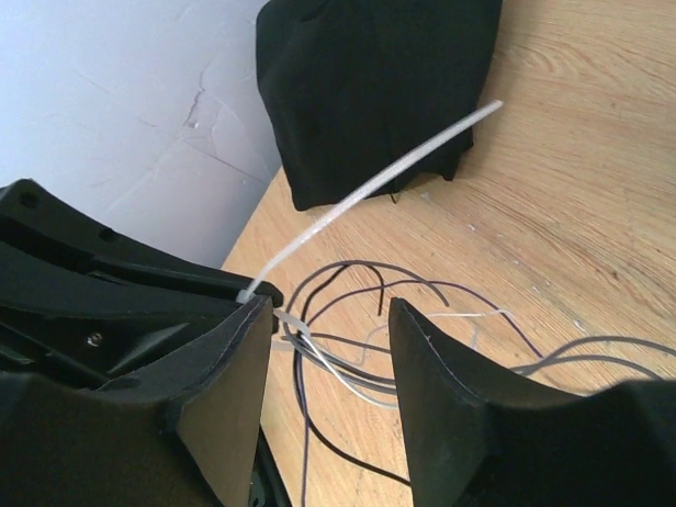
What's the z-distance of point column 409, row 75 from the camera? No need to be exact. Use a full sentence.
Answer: From the look of it, point column 409, row 75 is 0.40 metres from the camera.
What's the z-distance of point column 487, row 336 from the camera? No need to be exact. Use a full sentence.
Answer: From the look of it, point column 487, row 336 is 0.32 metres from the camera.
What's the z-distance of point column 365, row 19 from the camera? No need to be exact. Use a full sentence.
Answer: From the look of it, point column 365, row 19 is 0.40 metres from the camera.
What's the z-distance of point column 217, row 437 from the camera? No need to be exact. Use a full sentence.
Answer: From the look of it, point column 217, row 437 is 0.08 metres from the camera.
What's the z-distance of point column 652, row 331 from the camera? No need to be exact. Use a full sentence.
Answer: From the look of it, point column 652, row 331 is 0.24 metres from the camera.
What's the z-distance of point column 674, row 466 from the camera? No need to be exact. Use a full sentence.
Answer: From the look of it, point column 674, row 466 is 0.03 metres from the camera.
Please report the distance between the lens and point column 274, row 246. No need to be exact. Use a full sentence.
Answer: Point column 274, row 246 sits 0.59 metres from the camera.
